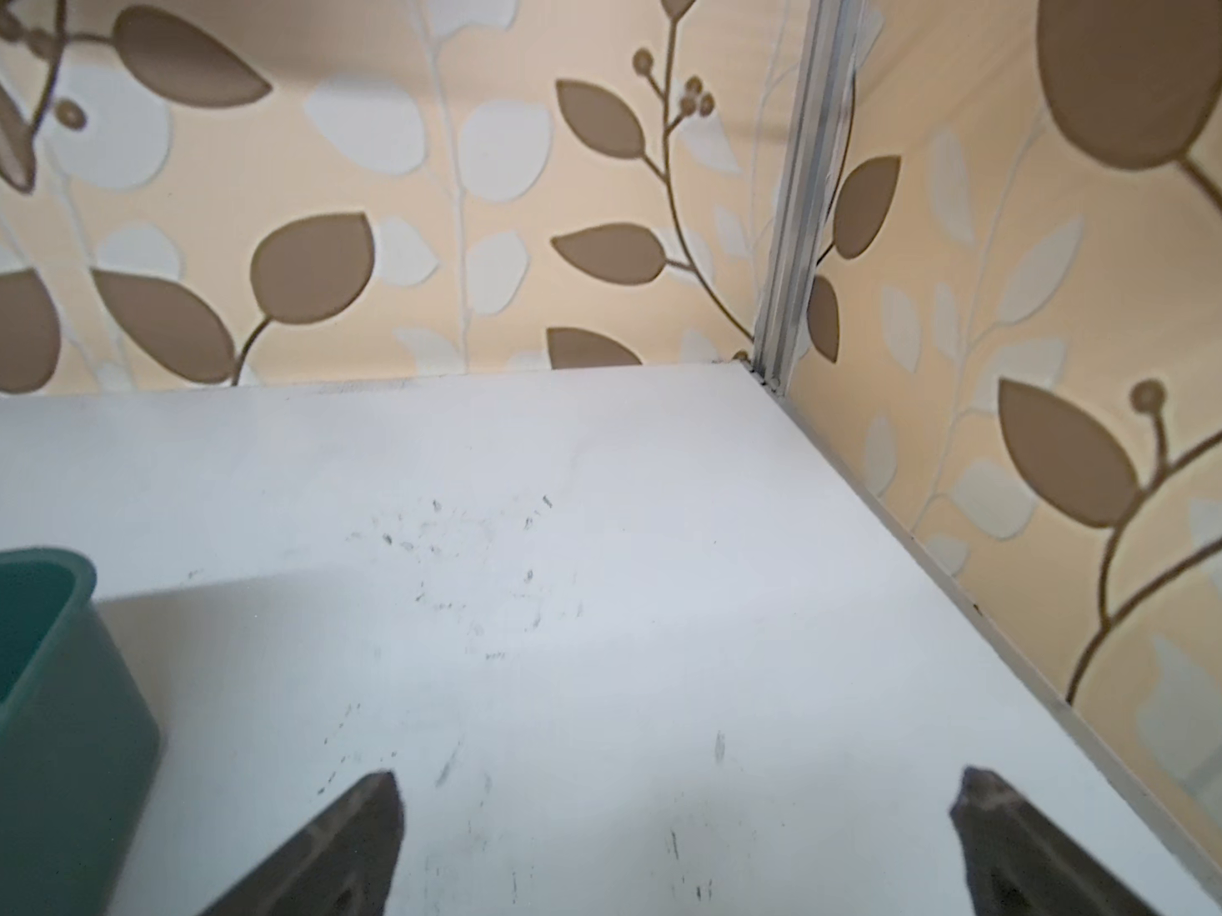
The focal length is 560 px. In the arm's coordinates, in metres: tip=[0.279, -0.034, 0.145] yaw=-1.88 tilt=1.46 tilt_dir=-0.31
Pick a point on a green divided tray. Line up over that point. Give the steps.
Green divided tray: pixel (21, 835)
Going straight down, the gripper lands: below the image
Error right in the image: about -0.172 m
Error up in the image: about 0.029 m
Image right, in the arm's axes = (cos(yaw), sin(yaw)) = (cos(-1.88), sin(-1.88)) = (-0.304, -0.953)
Image up, in the arm's axes = (-sin(yaw), cos(yaw)) = (0.953, -0.304)
Move = error right * image right + error up * image up = -0.172 * (-0.304, -0.953) + 0.029 * (0.953, -0.304) = (0.080, 0.155) m
Target = tip + move = (0.279, -0.034) + (0.080, 0.155) = (0.359, 0.121) m
Distance to move = sqrt(0.080^2 + 0.155^2) = 0.174 m
Already lined up (within 0.02 m)? 0.174 >= 0.02, so no
